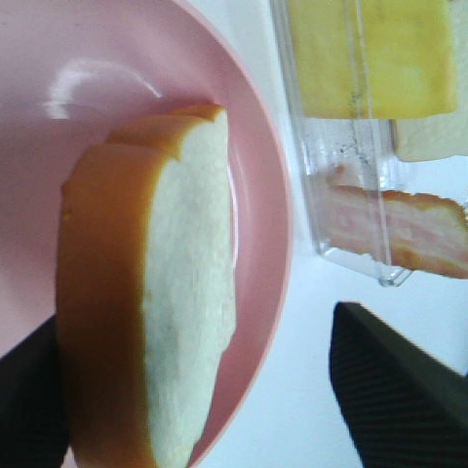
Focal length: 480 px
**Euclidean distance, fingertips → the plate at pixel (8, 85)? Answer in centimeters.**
11.1

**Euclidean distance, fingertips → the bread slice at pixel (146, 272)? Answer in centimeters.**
4.3

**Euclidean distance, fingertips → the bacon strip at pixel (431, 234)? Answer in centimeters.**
16.2

